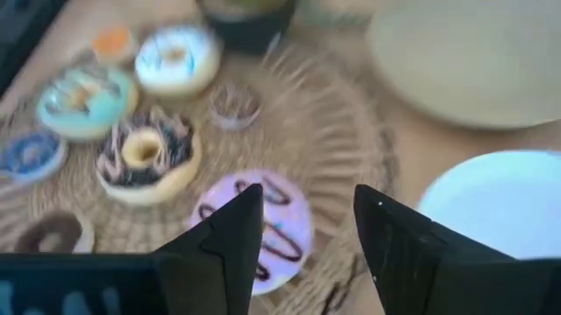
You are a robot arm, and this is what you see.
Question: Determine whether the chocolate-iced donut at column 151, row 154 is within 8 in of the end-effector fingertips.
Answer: yes

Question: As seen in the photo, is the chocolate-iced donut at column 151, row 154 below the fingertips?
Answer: No.

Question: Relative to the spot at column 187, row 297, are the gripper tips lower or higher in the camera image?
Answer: The gripper tips are higher in the camera image.

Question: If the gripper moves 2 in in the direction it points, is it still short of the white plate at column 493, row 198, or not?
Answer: yes

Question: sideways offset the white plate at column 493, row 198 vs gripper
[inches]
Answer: That's 5 in to the right.

